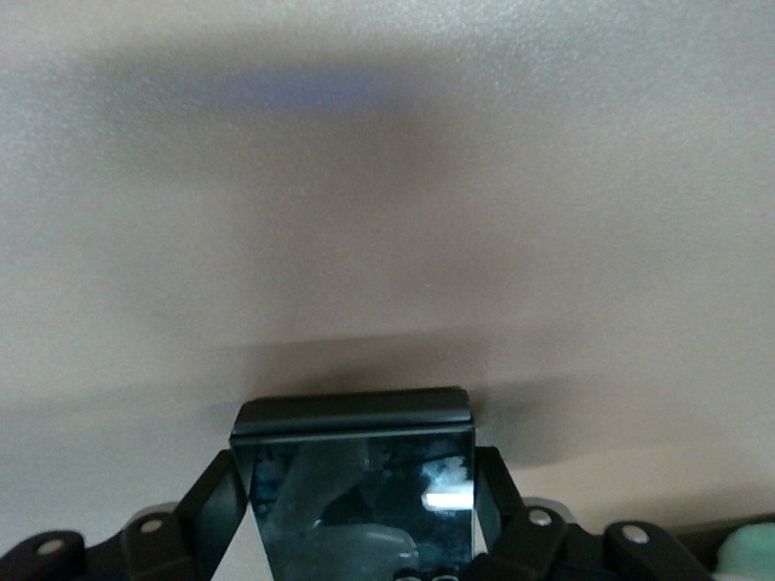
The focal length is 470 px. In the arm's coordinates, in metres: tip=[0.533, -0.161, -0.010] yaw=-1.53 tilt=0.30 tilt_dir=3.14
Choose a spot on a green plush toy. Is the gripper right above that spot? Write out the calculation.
Green plush toy: pixel (746, 553)
Spot straight below the gripper: (359, 462)
Offset right in the picture ≈ 0.135 m
Offset up in the picture ≈ -0.031 m
Picture right, in the arm's axes = (cos(yaw), sin(yaw)) = (cos(-1.53), sin(-1.53)) = (0.041, -0.999)
Picture up, in the arm's axes = (-sin(yaw), cos(yaw)) = (0.999, 0.041)
Move = offset right × picture right + offset up × picture up = 0.135 × (0.041, -0.999) + (-0.031) × (0.999, 0.041) = (-0.025, -0.136) m
Goal = tip + move = (0.533, -0.161) + (-0.025, -0.136) = (0.508, -0.297) m
Distance to move = √((-0.025)² + (-0.136)²) = 0.138 m
Lined up (within 0.02 m)? 0.138 ≥ 0.02, so no
